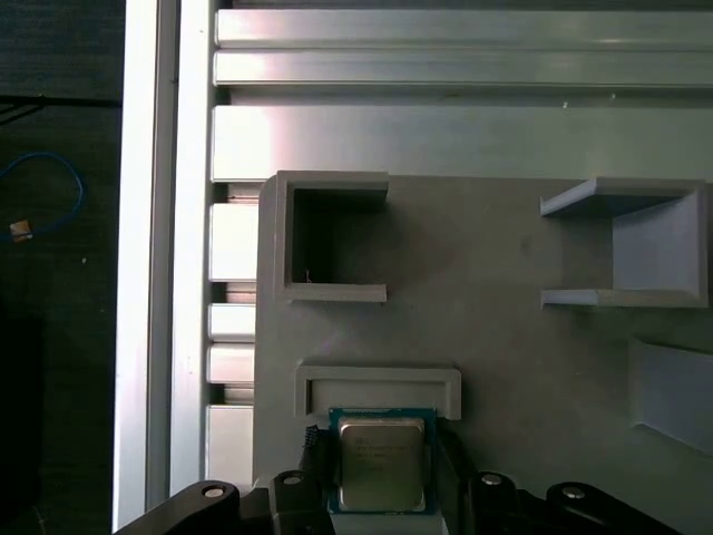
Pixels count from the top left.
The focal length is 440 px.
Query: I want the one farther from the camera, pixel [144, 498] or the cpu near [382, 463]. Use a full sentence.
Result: Looking at pixel [144, 498] and the cpu near [382, 463], the one further back is pixel [144, 498].
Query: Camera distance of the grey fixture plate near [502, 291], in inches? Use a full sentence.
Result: The estimated depth of the grey fixture plate near [502, 291] from the camera is 6.5 in.
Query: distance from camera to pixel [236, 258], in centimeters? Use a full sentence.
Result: Measured from the camera, pixel [236, 258] is 17.5 cm away.
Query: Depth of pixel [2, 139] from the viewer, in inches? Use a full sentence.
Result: In camera coordinates, pixel [2, 139] has a depth of 41.4 in.
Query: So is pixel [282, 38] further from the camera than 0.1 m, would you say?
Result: yes
